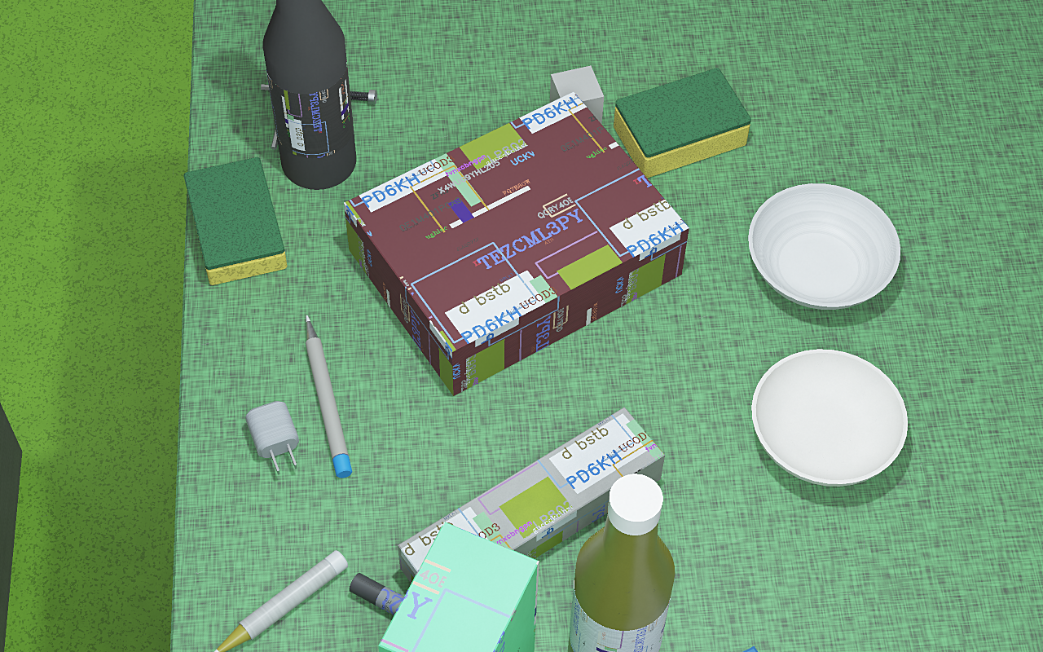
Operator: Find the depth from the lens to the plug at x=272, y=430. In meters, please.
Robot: 1.25 metres
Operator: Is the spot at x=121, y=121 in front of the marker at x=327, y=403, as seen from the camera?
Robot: No
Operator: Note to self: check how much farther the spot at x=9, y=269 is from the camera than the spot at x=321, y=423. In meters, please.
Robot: 1.07 metres
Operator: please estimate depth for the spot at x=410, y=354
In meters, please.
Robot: 1.31 metres
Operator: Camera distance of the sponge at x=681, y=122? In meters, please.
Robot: 1.40 metres
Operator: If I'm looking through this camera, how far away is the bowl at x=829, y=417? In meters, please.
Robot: 1.28 metres
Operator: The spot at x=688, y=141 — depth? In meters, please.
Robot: 1.39 metres
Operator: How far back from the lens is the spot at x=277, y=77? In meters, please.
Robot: 1.29 metres
